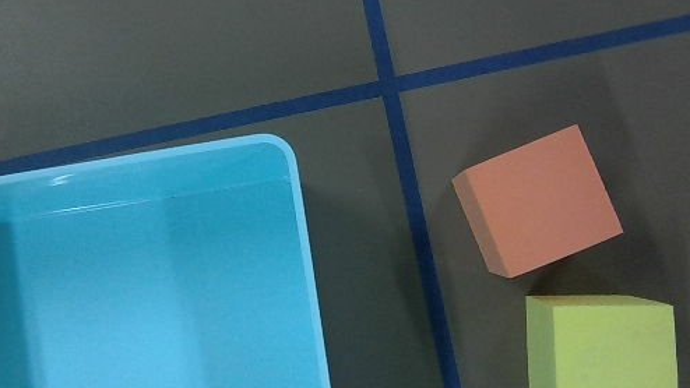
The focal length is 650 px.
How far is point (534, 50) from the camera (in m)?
0.40
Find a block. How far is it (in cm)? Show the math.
Pixel: (535, 204)
Endpoints: (514, 149), (559, 259)
Apparent size = sqrt((559 - 514)**2 + (259 - 149)**2) = 119 px
True size ~ 6.1 cm
Distance = focal length * true size / apparent size = 650 * 6.1 / 119 = 33.3 cm
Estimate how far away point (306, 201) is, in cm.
40.2
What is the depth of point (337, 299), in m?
0.40
